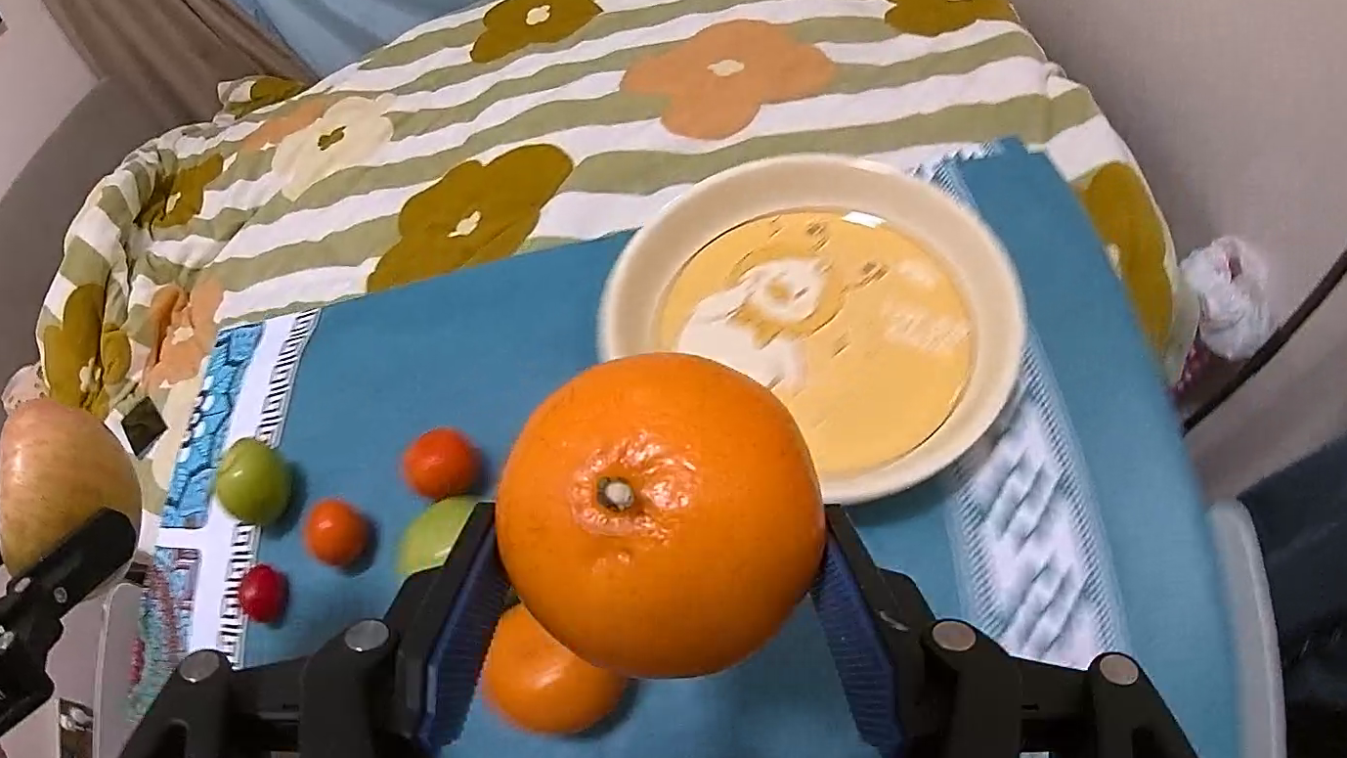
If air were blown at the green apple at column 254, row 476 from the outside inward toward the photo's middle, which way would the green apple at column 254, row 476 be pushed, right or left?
right
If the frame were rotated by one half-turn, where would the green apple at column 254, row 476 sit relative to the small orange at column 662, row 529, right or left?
right
